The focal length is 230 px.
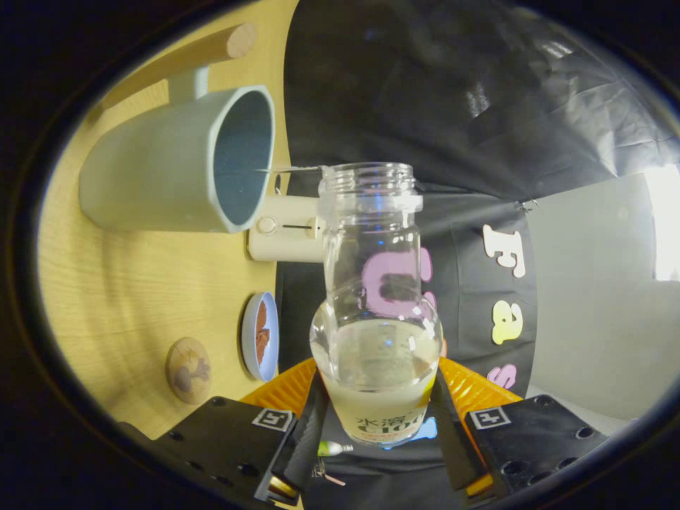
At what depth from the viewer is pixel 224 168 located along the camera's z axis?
142 millimetres

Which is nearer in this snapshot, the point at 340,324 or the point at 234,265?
the point at 340,324

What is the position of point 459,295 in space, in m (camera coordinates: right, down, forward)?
(0.562, 0.219, 0.986)

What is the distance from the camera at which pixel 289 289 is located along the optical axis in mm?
872

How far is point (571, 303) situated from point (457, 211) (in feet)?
3.766

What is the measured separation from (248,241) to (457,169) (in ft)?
3.758

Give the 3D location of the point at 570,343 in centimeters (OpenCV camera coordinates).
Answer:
(159.3, 72.4, 90.0)

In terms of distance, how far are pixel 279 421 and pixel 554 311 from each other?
1.884 meters

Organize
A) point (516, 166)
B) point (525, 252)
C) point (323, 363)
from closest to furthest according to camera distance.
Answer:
1. point (323, 363)
2. point (516, 166)
3. point (525, 252)

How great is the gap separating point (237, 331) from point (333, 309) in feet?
1.205

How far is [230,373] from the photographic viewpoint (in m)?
0.308

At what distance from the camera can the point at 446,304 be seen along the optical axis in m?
0.953

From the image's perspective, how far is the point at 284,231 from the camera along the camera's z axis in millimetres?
466

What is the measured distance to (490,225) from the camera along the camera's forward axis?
1235 millimetres

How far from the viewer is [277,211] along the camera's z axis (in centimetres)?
47.0

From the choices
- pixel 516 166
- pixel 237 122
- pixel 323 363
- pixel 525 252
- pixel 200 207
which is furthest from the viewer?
pixel 525 252

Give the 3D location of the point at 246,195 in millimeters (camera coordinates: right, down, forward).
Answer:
(-66, -47, 147)

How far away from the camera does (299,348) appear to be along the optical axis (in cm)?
79.4

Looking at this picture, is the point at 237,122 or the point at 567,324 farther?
the point at 567,324

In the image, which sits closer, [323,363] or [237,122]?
[323,363]

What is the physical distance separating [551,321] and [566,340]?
0.228 meters

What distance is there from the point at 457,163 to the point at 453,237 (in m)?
0.463

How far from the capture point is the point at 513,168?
92.3cm
